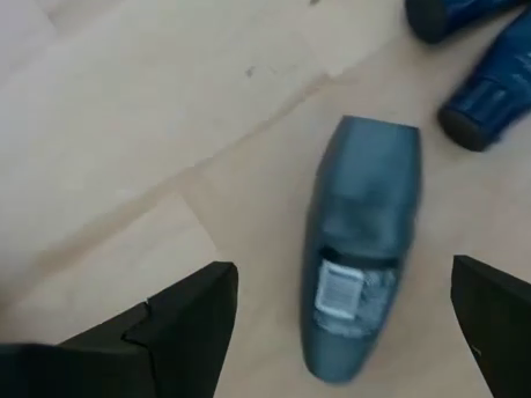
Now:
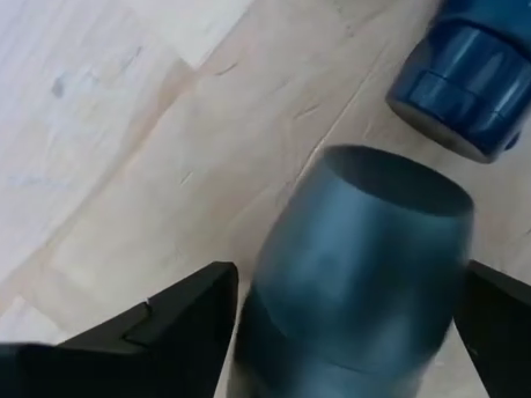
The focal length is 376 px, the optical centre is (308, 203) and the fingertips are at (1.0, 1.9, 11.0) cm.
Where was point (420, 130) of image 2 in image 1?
[451, 134]
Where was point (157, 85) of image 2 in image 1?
[307, 83]
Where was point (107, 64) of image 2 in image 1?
[283, 65]
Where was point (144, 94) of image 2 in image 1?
[299, 85]
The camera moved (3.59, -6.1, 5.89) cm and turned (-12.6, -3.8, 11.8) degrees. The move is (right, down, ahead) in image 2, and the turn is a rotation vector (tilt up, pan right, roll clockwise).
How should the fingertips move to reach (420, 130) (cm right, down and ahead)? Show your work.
Match in image 1: (451, 134)
Lens distortion: small
With the camera's turn undone = (451, 134) rotated by (12.6, 3.8, -11.8) degrees = (465, 6)
Disparity in y = 6 - 130 = -124 px
Pixels from centre = 6 - 203 = -197 px
Depth = (focal length * move down - pixels from centre * move ahead) / disparity = (376 * (-6.1) - (-197) * 5.89) / (-124) = (-2293.6 - (-1160.33)) / (-124) = -1133.27 / (-124) = 9.1 cm
Right of the camera = (x - centre x) * depth / focal length = (420 - 308) * 9.1 / 376 = 2.7 cm
Down from the camera = (y - centre y) * depth / focal length = (130 - 203) * 9.1 / 376 = -1.8 cm
From the fingertips = (right, down, depth) - fingertips = (2.7, -1.8, 9.1) - (1.0, 1.9, 11.0) = (1.7, -3.7, -1.9) cm
Between the fingers? no
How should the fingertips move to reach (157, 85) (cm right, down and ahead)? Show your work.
Match in image 1: (307, 83)
Lens distortion: small
With the camera's turn undone = (307, 83) rotated by (12.6, 3.8, -11.8) degrees = (297, -16)
Disparity in x = 297 - 157 = 140 px
Pixels from centre = 297 - 308 = -11 px
Depth = (focal length * move right - pixels from centre * move ahead) / disparity = (376 * 3.59 - (-11) * 5.89) / 140 = (1349.84 - (-64.79)) / 140 = 1414.63 / 140 = 10.1 cm
Right of the camera = (x - centre x) * depth / focal length = (157 - 308) * 10.1 / 376 = -4.1 cm
Down from the camera = (y - centre y) * depth / focal length = (85 - 203) * 10.1 / 376 = -3.2 cm
From the fingertips = (right, down, depth) - fingertips = (-4.1, -3.2, 10.1) - (1.0, 1.9, 11.0) = (-5.1, -5.1, -0.9) cm
Between the fingers? no
